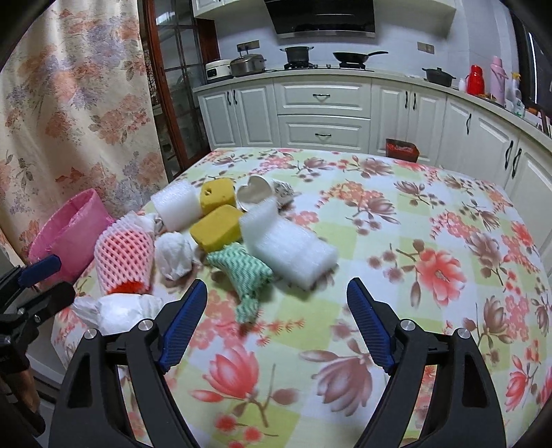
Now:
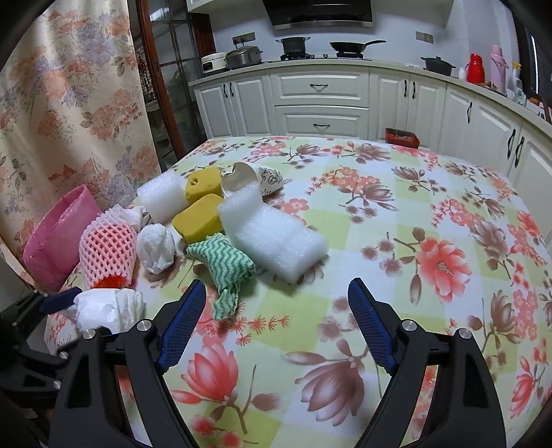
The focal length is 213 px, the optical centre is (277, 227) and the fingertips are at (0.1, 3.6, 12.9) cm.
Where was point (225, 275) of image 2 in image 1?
[246, 282]
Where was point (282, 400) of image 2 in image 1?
[300, 394]
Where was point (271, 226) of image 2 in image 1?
[287, 237]
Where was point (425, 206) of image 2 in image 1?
[425, 220]
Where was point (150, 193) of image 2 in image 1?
[165, 201]
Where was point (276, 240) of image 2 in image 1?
[293, 250]
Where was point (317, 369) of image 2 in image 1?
[331, 365]
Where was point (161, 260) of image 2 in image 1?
[180, 267]
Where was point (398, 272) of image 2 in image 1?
[400, 279]
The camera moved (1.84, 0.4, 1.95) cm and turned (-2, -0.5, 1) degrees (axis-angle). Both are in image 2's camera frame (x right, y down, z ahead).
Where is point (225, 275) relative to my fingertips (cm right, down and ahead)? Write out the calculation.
Same point in image 1: (246, 282)
Lens distortion: too large to triangulate
Depth ≈ 17.2 cm
Right of the camera ≈ -4.4 cm
Down from the camera ≈ 4.0 cm
From the fingertips = (right, down, depth) - fingertips = (-4.4, 4.0, 17.2) - (0.1, 3.6, 12.9) = (-4.5, 0.4, 4.3) cm
If I closed now, would that point be between the fingertips? no
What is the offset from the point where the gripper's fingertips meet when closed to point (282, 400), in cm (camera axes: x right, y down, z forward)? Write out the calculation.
Same point in image 1: (300, 394)
Lens distortion: too large to triangulate
Depth ≈ 11.7 cm
Right of the camera ≈ 0.4 cm
Down from the camera ≈ 12.6 cm
From the fingertips = (right, down, depth) - fingertips = (0.4, 12.6, 11.7) - (0.1, 3.6, 12.9) = (0.3, 9.0, -1.2) cm
If I closed now, would that point be between the fingertips? no
